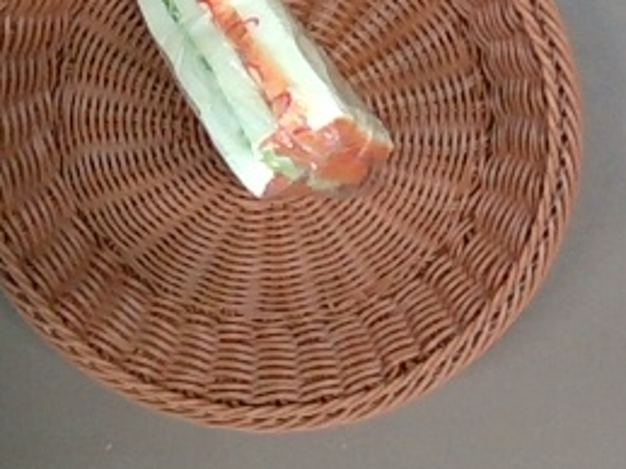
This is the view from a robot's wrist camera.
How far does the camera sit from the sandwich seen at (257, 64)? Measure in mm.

Around 365 mm.

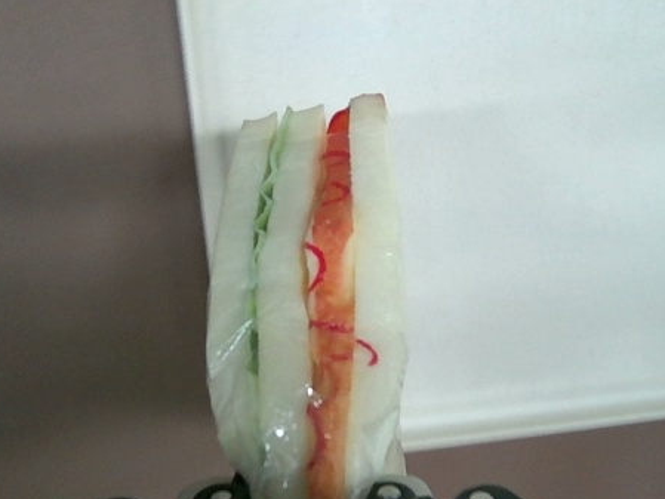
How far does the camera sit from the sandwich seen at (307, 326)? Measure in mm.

Around 127 mm.

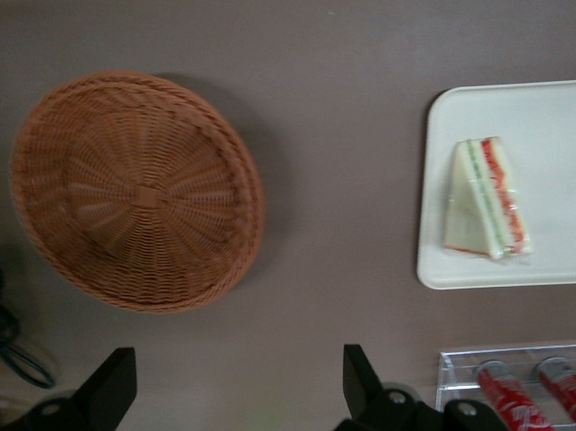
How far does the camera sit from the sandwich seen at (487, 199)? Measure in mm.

Around 392 mm.

